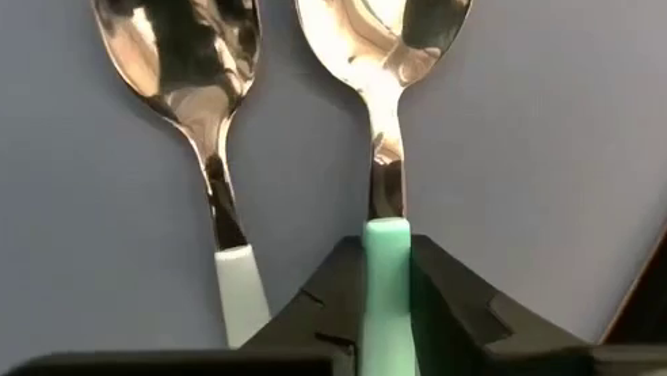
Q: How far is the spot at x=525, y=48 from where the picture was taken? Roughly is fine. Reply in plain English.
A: The camera is 10 centimetres from the spot at x=525, y=48.
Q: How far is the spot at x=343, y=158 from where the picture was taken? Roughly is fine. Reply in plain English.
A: The camera is 11 centimetres from the spot at x=343, y=158.
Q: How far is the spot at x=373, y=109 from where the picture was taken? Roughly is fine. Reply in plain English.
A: The camera is 10 centimetres from the spot at x=373, y=109.
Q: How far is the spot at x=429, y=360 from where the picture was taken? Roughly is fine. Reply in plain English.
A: The camera is 9 centimetres from the spot at x=429, y=360.
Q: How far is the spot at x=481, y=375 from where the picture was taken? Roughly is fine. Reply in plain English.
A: The camera is 6 centimetres from the spot at x=481, y=375.
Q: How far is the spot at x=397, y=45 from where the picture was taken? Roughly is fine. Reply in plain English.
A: The camera is 9 centimetres from the spot at x=397, y=45.
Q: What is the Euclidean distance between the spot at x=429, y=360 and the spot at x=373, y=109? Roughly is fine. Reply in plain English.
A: I'd say 5 centimetres.
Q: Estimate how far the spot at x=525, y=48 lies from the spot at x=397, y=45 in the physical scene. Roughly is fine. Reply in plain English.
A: I get 3 centimetres.
